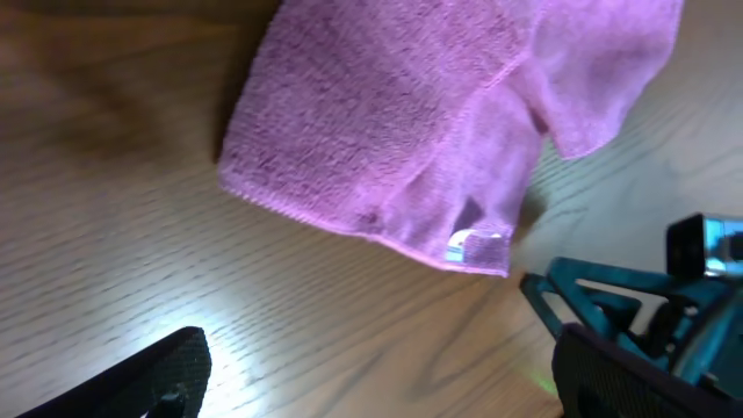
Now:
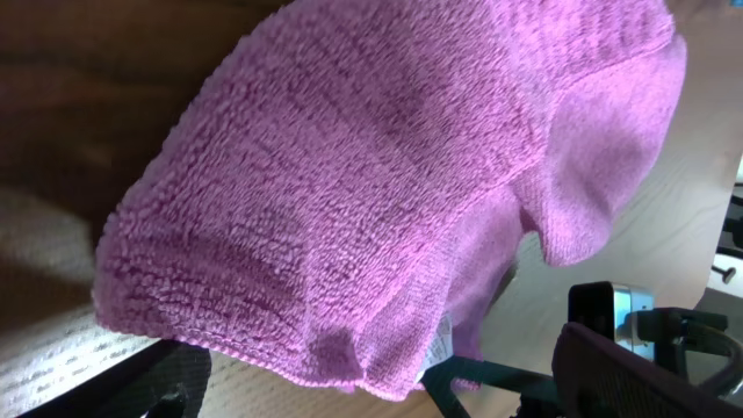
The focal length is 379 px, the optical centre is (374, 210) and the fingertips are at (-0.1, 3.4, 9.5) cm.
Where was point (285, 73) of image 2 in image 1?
[321, 8]
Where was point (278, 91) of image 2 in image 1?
[318, 20]
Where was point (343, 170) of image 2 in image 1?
[378, 82]
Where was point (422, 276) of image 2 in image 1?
[442, 165]
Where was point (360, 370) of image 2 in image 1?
[390, 233]
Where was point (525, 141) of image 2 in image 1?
[511, 41]
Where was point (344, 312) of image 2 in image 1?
[379, 189]
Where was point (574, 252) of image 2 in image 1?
[582, 143]
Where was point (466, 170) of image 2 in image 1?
[466, 72]
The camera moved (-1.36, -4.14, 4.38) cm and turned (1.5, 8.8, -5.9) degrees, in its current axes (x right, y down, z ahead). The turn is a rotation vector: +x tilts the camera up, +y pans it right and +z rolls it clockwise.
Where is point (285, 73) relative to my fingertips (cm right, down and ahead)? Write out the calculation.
Match in image 1: (321, 8)
Lens distortion: small
Corrected for the turn = (321, 8) rotated by (-1.5, -8.8, 5.9) degrees = (282, 7)
Disparity in y = 7 - 73 = -66 px
Pixels from centre = 7 - 210 = -203 px
Depth = (focal length · move down - pixels from centre · move ahead) / disparity = (379 · (-4.14) - (-203) · 4.38) / (-66) = (-1569.06 - (-889.14)) / (-66) = -679.92 / (-66) = 10.3 cm
Right of the camera = (x - centre x) · depth / focal length = (285 - 374) · 10.3 / 379 = -2.4 cm
Down from the camera = (y - centre y) · depth / focal length = (73 - 210) · 10.3 / 379 = -3.7 cm
Offset = (right, down, depth) - fingertips = (-2.4, -3.7, 10.3) - (-0.1, 3.4, 9.5) = (-2.3, -7.1, 0.8) cm
Would the fingertips close on that exact spot? no
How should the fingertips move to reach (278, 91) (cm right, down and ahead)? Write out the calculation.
Match in image 1: (318, 20)
Lens distortion: small
Corrected for the turn = (318, 20) rotated by (-1.5, -8.8, 5.9) degrees = (278, 19)
Disparity in y = 19 - 91 = -72 px
Pixels from centre = 19 - 210 = -191 px
Depth = (focal length · move down - pixels from centre · move ahead) / disparity = (379 · (-4.14) - (-191) · 4.38) / (-72) = (-1569.06 - (-836.58)) / (-72) = -732.48 / (-72) = 10.2 cm
Right of the camera = (x - centre x) · depth / focal length = (278 - 374) · 10.2 / 379 = -2.6 cm
Down from the camera = (y - centre y) · depth / focal length = (91 - 210) · 10.2 / 379 = -3.2 cm
Offset = (right, down, depth) - fingertips = (-2.6, -3.2, 10.2) - (-0.1, 3.4, 9.5) = (-2.5, -6.6, 0.7) cm
Would the fingertips close on that exact spot? no
